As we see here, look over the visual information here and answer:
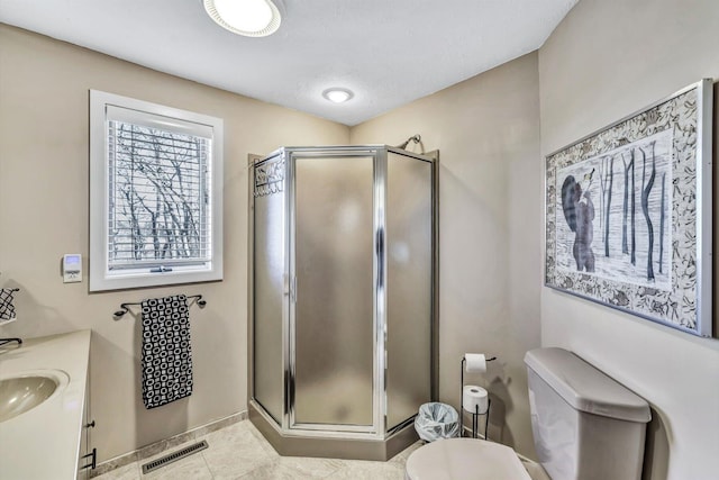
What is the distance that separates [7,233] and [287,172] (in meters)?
1.41

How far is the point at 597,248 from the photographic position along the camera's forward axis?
124 centimetres

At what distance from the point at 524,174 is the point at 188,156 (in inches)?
84.2

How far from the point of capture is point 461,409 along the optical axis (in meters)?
2.06

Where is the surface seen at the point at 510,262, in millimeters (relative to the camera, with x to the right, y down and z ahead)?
(902, 134, 1846)

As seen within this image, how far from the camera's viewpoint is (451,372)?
213cm

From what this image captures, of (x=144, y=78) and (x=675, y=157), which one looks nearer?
(x=675, y=157)

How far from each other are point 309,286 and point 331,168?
77 cm

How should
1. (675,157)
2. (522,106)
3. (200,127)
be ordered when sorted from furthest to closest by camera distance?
1. (200,127)
2. (522,106)
3. (675,157)

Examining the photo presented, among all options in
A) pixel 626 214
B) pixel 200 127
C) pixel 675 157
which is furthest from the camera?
pixel 200 127

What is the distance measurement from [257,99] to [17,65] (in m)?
1.26

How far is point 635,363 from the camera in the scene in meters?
1.07

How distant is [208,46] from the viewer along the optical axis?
5.61 ft

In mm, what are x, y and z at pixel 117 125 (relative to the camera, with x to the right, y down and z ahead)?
(-1438, -681, 1836)

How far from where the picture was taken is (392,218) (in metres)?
1.98

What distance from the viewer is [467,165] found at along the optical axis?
6.74 ft

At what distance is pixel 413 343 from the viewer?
83.4 inches

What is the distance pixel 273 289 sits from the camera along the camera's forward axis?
6.86 ft

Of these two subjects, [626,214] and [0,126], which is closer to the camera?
[626,214]

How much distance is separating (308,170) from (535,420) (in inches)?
69.1

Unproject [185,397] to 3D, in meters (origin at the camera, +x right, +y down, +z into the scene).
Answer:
(-1.13, 1.03, 2.02)

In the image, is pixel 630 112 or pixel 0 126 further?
pixel 0 126

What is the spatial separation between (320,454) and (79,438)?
1.50 meters
